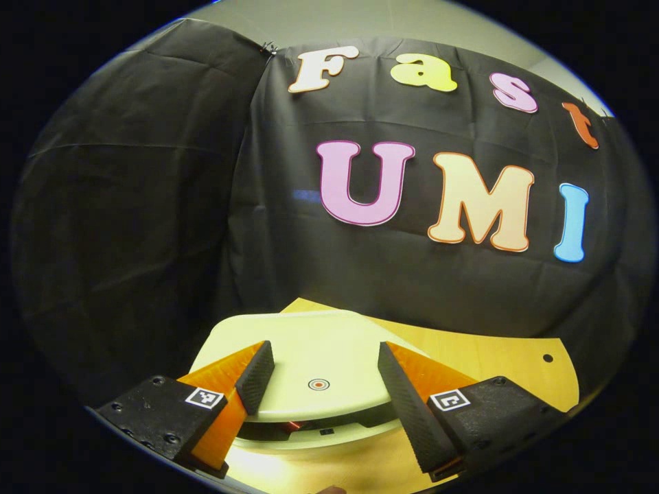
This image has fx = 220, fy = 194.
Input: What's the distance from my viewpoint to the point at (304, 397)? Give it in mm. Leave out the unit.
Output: 105
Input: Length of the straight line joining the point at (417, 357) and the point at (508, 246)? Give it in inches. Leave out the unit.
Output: 23.1
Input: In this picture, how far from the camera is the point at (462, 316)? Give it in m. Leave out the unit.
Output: 0.576
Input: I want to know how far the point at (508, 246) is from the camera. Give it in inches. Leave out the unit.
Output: 18.4
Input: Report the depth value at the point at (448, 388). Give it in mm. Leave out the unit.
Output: 71
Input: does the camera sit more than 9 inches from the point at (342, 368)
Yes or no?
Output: no
